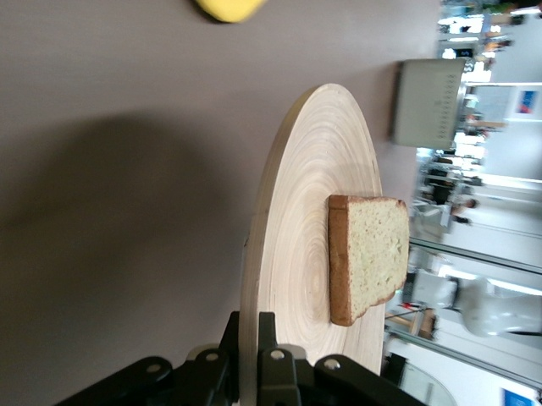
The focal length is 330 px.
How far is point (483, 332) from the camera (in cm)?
98.4
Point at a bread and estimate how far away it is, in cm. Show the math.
Pixel: (373, 254)
Edge pixels: (368, 197), (368, 309)
Size in the image = 309 - 197 = 112 px
Real size ≈ 10.0 cm
Distance from the camera = focal length * real size / size in the image = 330 * 10.0 / 112 = 29.5 cm
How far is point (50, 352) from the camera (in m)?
0.24
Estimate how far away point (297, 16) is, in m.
0.44
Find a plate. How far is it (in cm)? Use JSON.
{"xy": [289, 254], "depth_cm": 22.1}
